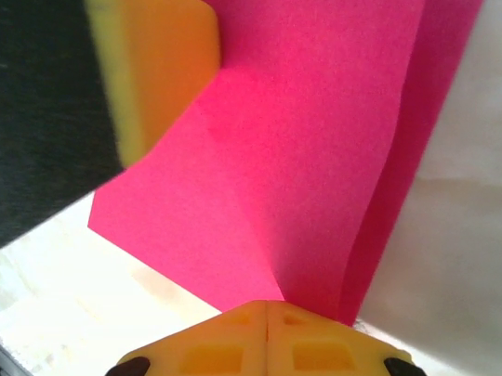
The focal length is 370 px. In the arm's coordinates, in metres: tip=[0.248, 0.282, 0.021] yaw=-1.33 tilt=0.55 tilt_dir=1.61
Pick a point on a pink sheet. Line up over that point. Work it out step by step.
Pink sheet: pixel (249, 204)
Going straight down, the gripper lands at: (290, 294)
Gap right in the image ≈ -0.013 m
Gap up in the image ≈ 0.024 m
Image right, in the arm's axes = (cos(yaw), sin(yaw)) = (cos(-1.33), sin(-1.33)) = (0.238, -0.971)
Image up, in the arm's axes = (-sin(yaw), cos(yaw)) = (0.971, 0.238)
Move = gap right * image right + gap up * image up = -0.013 * (0.238, -0.971) + 0.024 * (0.971, 0.238) = (0.020, 0.018) m
Target = tip + move = (0.248, 0.282) + (0.020, 0.018) = (0.268, 0.300) m
Distance to move = sqrt(0.020^2 + 0.018^2) = 0.027 m
Lined up before the move (within 0.02 m)? 0.027 >= 0.02, so no
